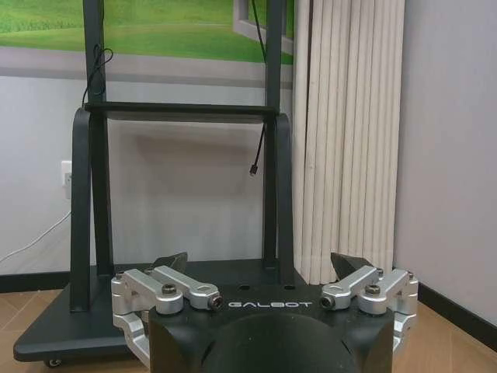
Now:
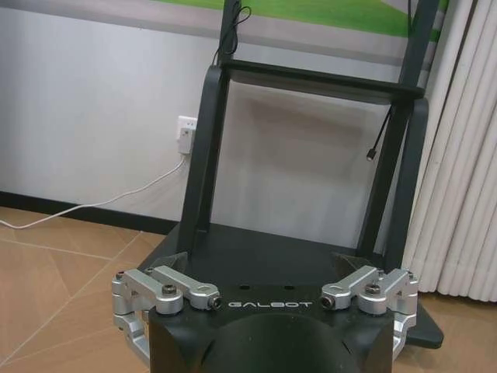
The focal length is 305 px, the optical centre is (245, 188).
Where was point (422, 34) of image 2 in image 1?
[274, 59]
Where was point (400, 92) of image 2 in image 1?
[263, 112]
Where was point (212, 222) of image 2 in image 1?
[116, 263]
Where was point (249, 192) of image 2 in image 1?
[151, 225]
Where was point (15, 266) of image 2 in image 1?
out of view
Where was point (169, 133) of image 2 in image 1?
[52, 180]
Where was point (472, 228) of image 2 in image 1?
[352, 218]
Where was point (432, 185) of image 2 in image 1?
[311, 187]
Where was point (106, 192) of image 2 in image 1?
out of view
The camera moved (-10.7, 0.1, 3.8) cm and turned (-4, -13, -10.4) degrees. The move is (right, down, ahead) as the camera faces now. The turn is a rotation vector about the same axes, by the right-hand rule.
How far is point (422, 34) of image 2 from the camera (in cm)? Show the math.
Match in image 1: (274, 59)
Lens distortion: small
Corrected for the turn = (274, 59) rotated by (4, 13, 10.4) degrees = (376, 39)
Disparity in x = 376 - 422 = -46 px
Pixels from centre = 376 - 245 = 131 px
Depth = (focal length × move right - pixels from centre × move ahead) / disparity = (305 × (-10.7) - 131 × 3.8) / (-46) = (-3263.5 - 497.8) / (-46) = -3761.3 / (-46) = 81.8 cm
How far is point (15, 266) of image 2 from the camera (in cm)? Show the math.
Match in image 1: out of view, so can't triangulate
Depth by eye ≈ 78.9 cm
